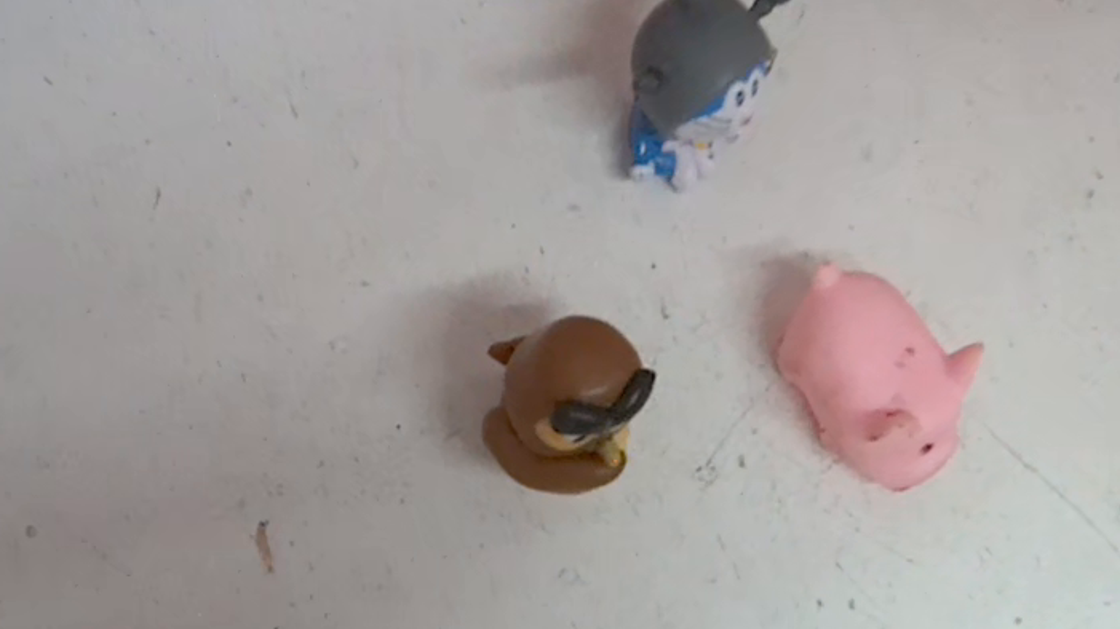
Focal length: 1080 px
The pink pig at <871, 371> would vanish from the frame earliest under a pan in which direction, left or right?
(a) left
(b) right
a
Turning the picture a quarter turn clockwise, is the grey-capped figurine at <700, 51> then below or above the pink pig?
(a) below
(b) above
b
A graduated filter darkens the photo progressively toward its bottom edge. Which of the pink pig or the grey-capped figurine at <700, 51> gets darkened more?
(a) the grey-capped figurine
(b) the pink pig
b
